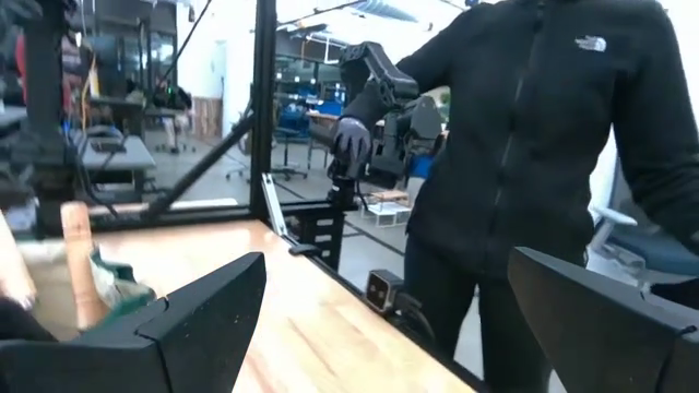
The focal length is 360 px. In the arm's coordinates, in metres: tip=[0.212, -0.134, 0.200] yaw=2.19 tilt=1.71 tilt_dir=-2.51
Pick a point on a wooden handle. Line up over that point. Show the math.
Wooden handle: at (91, 306)
Going straight down, the gripper lands: below the picture
Gap right in the picture: about -0.182 m
Gap up in the picture: about 0.120 m
Picture right, in the arm's axes = (cos(yaw), sin(yaw)) = (cos(2.19), sin(2.19)) = (-0.580, 0.814)
Picture up, in the arm's axes = (-sin(yaw), cos(yaw)) = (-0.814, -0.580)
Move = gap right * picture right + gap up * picture up = -0.182 * (-0.580, 0.814) + 0.120 * (-0.814, -0.580) = (0.008, -0.218) m
New position = tip + move = (0.212, -0.134) + (0.008, -0.218) = (0.220, -0.352) m
Distance to move = sqrt(0.008^2 + (-0.218)^2) = 0.218 m
Lined up to begin with (within 0.02 m)? 0.218 >= 0.02, so no
